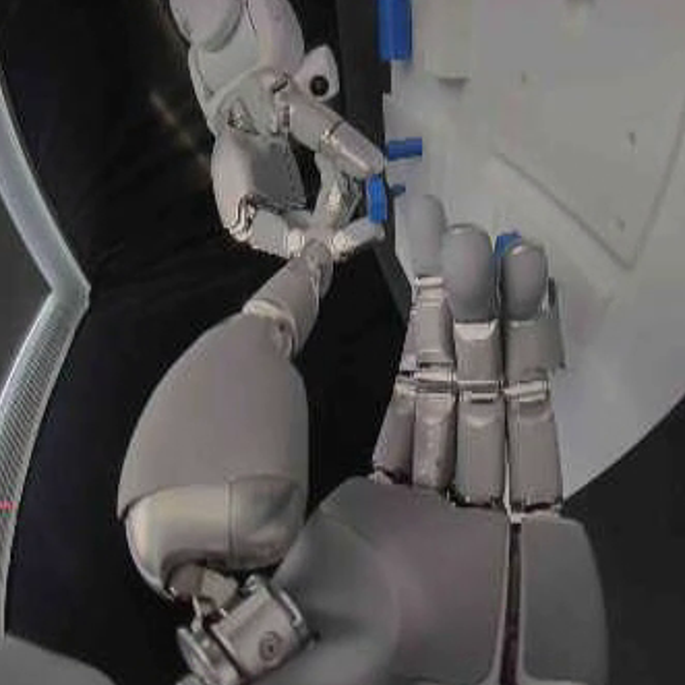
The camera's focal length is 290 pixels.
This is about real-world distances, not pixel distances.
Q: How far are point (400, 183) and point (385, 30) from each other?
A: 15.6 centimetres
Q: 9.6 centimetres: is point (491, 108) farther than that from the camera? Answer yes or no.
A: Yes
Q: Looking at this photo, what's the depth of point (524, 34)?
A: 9.1 centimetres
Q: Tell me the distance between point (491, 108) and point (603, 267).
A: 10.7 centimetres
